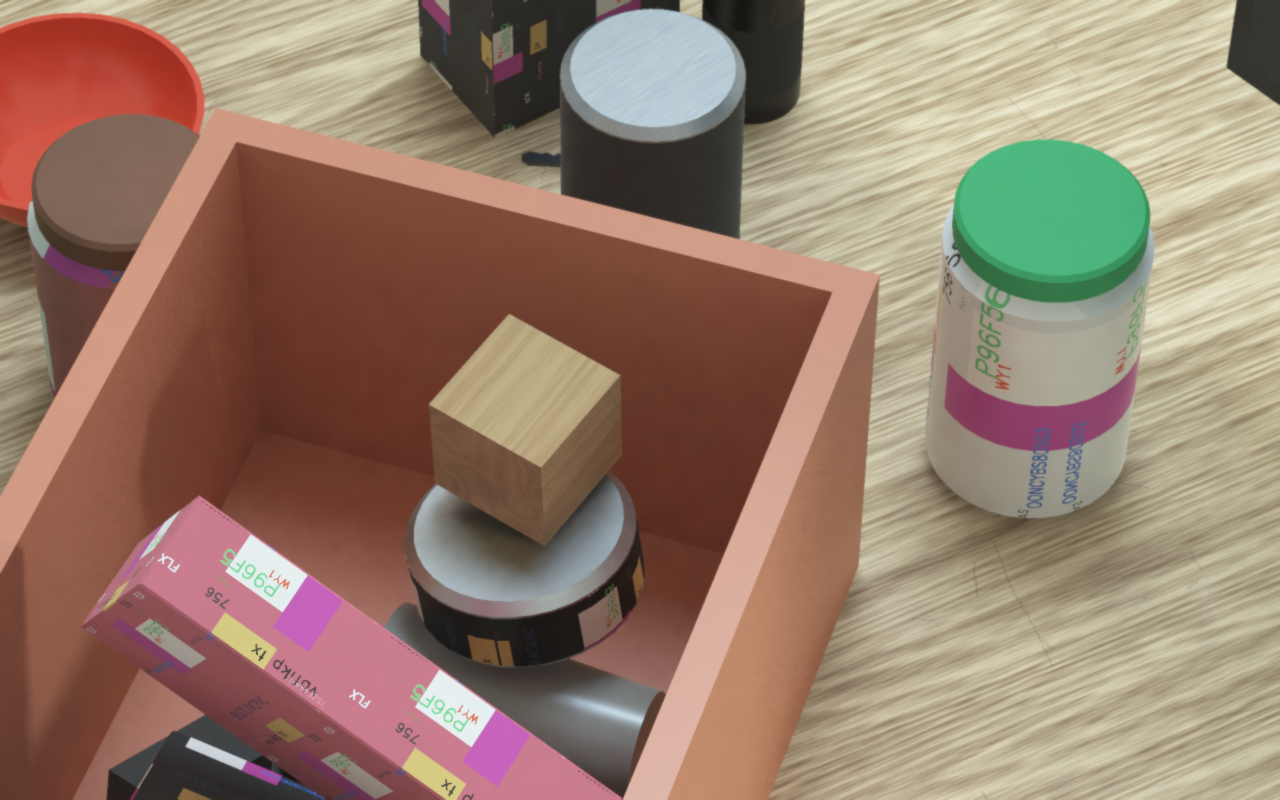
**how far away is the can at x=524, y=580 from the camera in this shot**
1.60 meters

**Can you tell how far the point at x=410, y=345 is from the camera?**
1.72 meters

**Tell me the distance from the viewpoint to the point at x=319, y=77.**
1.93 meters

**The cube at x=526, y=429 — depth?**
1.58 meters

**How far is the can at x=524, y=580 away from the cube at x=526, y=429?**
0.06 meters

